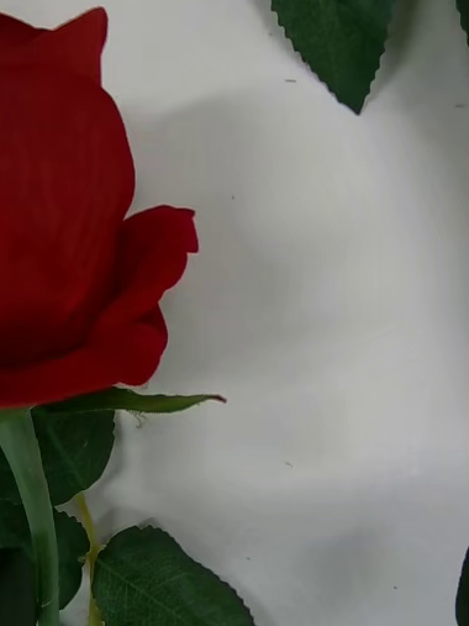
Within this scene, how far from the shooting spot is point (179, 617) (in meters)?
0.14

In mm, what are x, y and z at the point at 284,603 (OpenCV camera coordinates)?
(15, 87, 143)

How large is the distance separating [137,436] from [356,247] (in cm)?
7.8

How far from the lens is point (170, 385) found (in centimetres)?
13.2

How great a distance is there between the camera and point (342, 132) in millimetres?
118

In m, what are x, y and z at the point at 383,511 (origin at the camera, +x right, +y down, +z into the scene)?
(0.042, 0.057, 0.136)

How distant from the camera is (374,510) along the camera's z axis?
136mm

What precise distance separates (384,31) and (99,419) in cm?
11.7

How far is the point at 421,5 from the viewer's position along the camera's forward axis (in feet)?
0.36

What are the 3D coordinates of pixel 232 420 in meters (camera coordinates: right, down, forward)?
(-0.001, 0.030, 0.133)

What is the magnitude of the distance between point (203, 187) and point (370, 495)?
0.316 feet

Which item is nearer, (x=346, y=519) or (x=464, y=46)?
(x=464, y=46)

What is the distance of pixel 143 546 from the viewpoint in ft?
0.46

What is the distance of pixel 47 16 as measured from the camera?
4.57 inches

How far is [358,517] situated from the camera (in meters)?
0.14

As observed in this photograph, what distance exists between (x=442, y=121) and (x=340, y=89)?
26mm

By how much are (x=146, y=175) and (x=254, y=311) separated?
0.04 metres

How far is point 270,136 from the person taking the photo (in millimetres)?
119

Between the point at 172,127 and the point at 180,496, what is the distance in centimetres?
10.0
